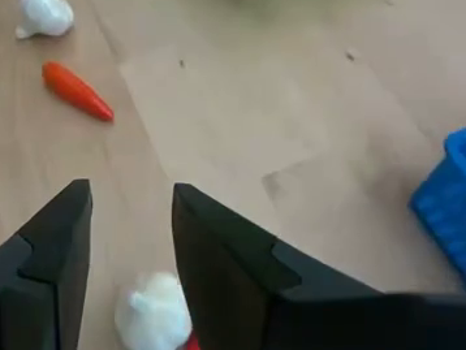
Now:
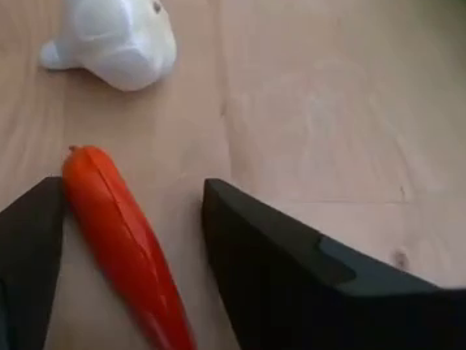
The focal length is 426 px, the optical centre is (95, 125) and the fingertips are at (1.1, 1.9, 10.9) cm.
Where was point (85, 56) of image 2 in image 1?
[37, 27]
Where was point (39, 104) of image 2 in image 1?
[23, 54]
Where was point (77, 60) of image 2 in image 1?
[34, 30]
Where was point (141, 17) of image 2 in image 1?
[53, 3]
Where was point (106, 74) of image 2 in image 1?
[48, 31]
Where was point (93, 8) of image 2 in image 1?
[33, 7]
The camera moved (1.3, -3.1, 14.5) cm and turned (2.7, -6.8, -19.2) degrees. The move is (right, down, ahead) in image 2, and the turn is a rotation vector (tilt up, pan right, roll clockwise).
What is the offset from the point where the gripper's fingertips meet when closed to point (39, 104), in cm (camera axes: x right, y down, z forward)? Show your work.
In image 1: (23, 54)
Lens distortion: small
Without the rotation = (23, 54) rotated by (-2.7, 6.8, 19.2) degrees = (97, 64)
Shift in x = 97 - 39 = 58 px
Pixels from centre = 97 - 95 = 2 px
Depth = (focal length * move right - pixels from centre * move ahead) / shift = (426 * 1.3 - 2 * 14.5) / 58 = (553.8 - 29) / 58 = 524.8 / 58 = 9.0 cm
Right of the camera = (x - centre x) * depth / focal length = (39 - 95) * 9.0 / 426 = -1.2 cm
Down from the camera = (y - centre y) * depth / focal length = (104 - 125) * 9.0 / 426 = -0.4 cm
Offset = (right, down, depth) - fingertips = (-1.2, -0.4, 9.0) - (1.1, 1.9, 10.9) = (-2.3, -2.3, -1.9) cm
If I closed now, would that point be between the fingertips? no
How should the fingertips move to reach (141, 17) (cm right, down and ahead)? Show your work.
In image 1: (53, 3)
Lens distortion: small, but there's too little parallax to triangulate reliably
Depth by eye: about 9.1 cm
Right of the camera = (x - centre x) * depth / focal length = (141 - 95) * 9.1 / 426 = 1.0 cm
Down from the camera = (y - centre y) * depth / focal length = (17 - 125) * 9.1 / 426 = -2.3 cm
Offset = (right, down, depth) - fingertips = (1.0, -2.3, 9.1) - (1.1, 1.9, 10.9) = (-0.1, -4.2, -1.8) cm
If I closed now, would that point be between the fingertips? no
